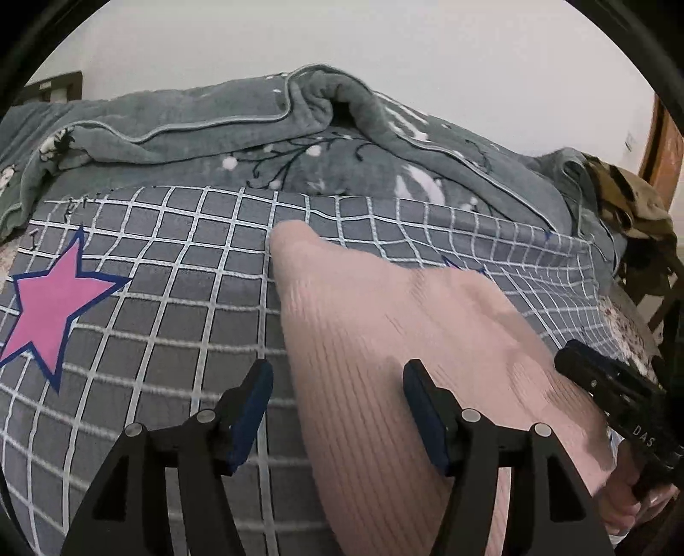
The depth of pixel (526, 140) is 0.580m.
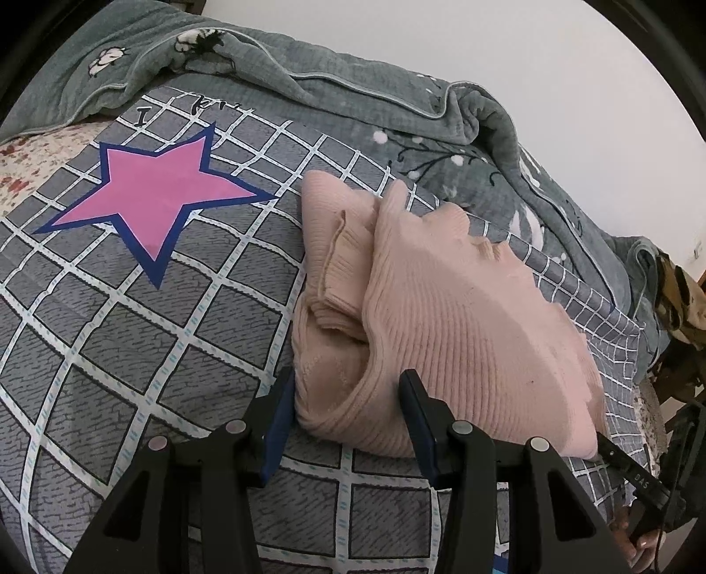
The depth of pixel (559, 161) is 0.530m.
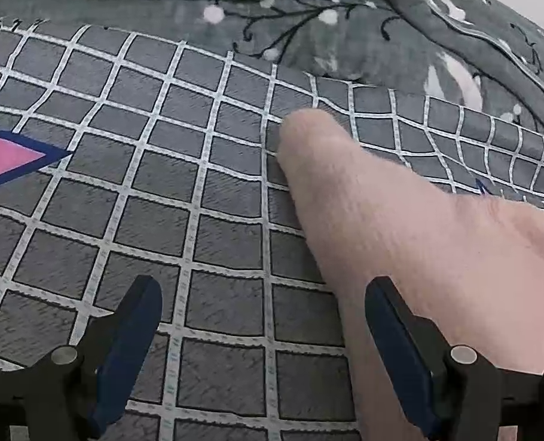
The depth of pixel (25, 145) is 0.188m.
